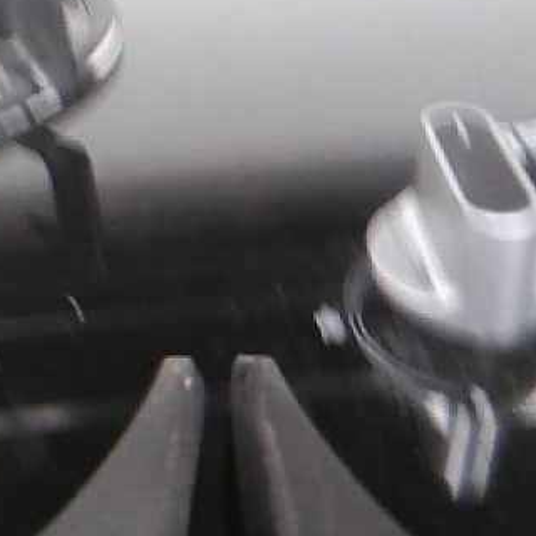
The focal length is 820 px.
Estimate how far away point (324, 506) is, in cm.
7.7
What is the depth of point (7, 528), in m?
0.157
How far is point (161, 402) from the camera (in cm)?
9.5
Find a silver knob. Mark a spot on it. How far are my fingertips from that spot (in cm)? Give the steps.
Where the fingertips would meet: pixel (215, 417), depth ~ 11.6 cm
Silver knob: pixel (469, 258), depth ~ 16.8 cm
Forward = object depth - fingertip depth = 16.8 - 11.6 = 5.2 cm
Right of the fingertips ~ 5.1 cm
Down from the fingertips ~ -1.8 cm
Straight-line distance = sqrt(forward**2 + right**2 + down**2) = sqrt(5.2**2 + 5.1**2 + (-1.8)**2) = 7.5 cm
